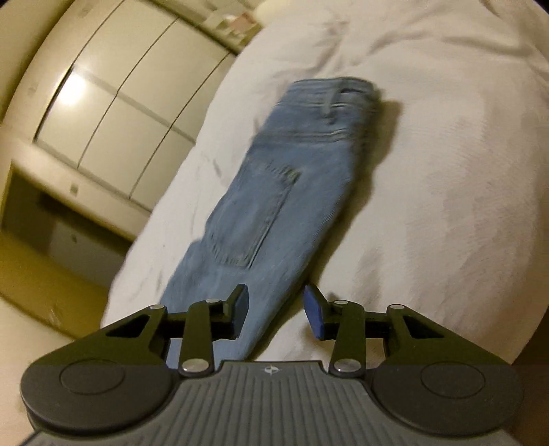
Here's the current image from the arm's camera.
* **the jeans at [267, 192] depth value:** 0.26m
* **distance from the jeans at [267, 192] to the white wardrobe at [113, 103]:** 2.21m
* **farther target (pixel [462, 148], pixel [90, 194]):** pixel [90, 194]
* **the white wardrobe at [113, 103] camera distance:** 1.61m
* **estimated depth of pixel [92, 293]:** 1.88m
